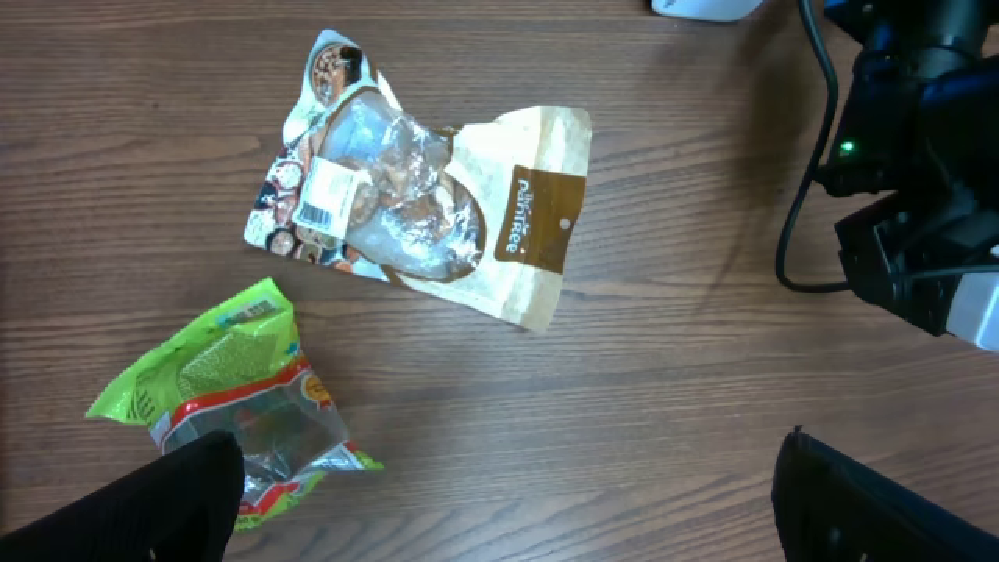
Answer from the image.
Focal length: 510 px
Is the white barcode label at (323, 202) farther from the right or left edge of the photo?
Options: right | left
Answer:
right
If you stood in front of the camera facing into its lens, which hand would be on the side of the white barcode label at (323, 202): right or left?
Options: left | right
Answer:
right
